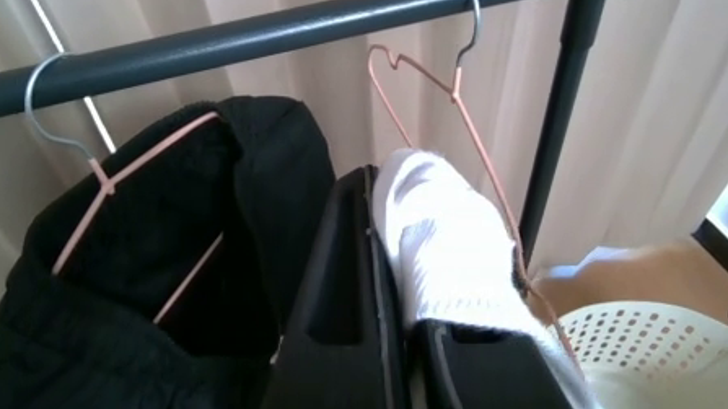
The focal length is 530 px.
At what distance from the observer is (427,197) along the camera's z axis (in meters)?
0.103

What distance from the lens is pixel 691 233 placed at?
1565mm

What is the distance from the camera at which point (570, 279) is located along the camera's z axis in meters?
1.519

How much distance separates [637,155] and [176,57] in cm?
117.3

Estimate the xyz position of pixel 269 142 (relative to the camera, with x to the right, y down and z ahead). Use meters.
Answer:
(-0.087, -0.057, 0.483)

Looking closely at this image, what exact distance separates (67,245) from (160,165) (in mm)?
96

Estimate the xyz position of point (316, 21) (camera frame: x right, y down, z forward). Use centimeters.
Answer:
(-2.7, -10.4, 30.1)

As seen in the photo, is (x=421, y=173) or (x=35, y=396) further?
(x=35, y=396)

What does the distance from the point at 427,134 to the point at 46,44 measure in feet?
2.072

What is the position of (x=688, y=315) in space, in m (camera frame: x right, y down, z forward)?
(0.657, 0.225, 1.095)

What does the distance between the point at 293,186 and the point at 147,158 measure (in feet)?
0.582

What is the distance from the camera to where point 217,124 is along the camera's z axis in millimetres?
435

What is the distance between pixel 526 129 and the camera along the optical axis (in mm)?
1034

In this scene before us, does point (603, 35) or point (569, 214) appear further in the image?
point (569, 214)

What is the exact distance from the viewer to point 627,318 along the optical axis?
3.800 ft

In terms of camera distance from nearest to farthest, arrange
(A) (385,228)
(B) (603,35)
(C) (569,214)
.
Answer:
(A) (385,228)
(B) (603,35)
(C) (569,214)

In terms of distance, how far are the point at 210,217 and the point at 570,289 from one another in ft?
4.172

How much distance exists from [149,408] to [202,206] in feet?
0.559

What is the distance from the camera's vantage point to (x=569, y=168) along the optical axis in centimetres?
117.4

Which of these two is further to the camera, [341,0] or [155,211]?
[155,211]

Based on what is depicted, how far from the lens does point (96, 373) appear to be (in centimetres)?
34.0

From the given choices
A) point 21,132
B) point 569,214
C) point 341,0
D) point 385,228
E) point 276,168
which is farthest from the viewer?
point 569,214

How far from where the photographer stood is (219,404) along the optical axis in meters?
0.413
